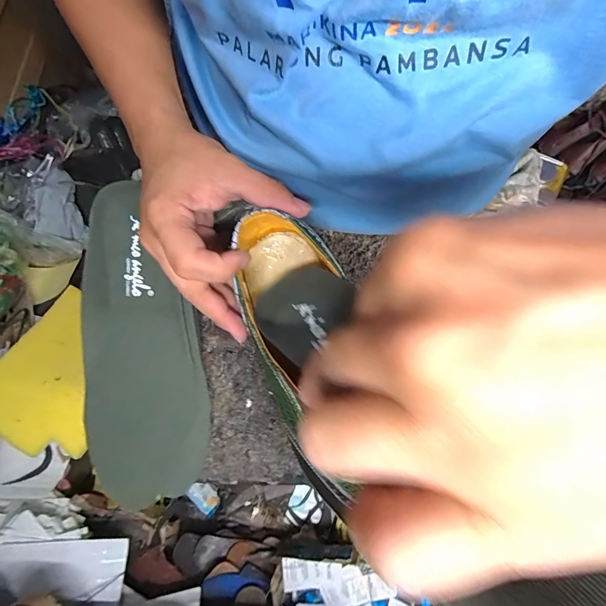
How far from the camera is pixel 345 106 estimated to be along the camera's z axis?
0.741ft

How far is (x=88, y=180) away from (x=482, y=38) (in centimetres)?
82.2

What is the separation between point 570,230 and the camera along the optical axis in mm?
82

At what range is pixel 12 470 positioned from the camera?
2.140 feet

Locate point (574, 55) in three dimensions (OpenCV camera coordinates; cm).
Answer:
(15.9, -14.5, 20.2)

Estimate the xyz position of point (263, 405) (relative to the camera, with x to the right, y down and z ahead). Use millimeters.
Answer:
(-38, 97, 327)

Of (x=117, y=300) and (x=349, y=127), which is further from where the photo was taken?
(x=117, y=300)

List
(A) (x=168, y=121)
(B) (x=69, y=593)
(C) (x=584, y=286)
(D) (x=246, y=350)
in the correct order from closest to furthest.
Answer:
(C) (x=584, y=286) → (A) (x=168, y=121) → (D) (x=246, y=350) → (B) (x=69, y=593)

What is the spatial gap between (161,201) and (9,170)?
69.6 centimetres

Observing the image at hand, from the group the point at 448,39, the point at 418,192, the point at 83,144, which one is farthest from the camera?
the point at 83,144

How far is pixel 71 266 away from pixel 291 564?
0.742 meters

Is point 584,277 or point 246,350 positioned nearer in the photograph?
point 584,277

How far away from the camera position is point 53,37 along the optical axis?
0.809 m

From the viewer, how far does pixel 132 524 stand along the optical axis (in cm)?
64.1

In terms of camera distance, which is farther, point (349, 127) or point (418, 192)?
point (418, 192)

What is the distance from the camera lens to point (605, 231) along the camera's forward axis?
80 mm

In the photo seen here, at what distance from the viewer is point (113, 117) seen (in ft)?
2.661

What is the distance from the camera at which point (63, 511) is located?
60.1 centimetres

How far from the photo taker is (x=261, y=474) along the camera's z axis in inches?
12.70

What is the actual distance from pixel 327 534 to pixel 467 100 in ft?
2.546

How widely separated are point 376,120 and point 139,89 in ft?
0.548

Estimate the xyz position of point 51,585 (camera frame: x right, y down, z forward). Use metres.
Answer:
(-0.387, 0.435, 0.529)

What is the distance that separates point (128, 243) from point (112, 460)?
189mm
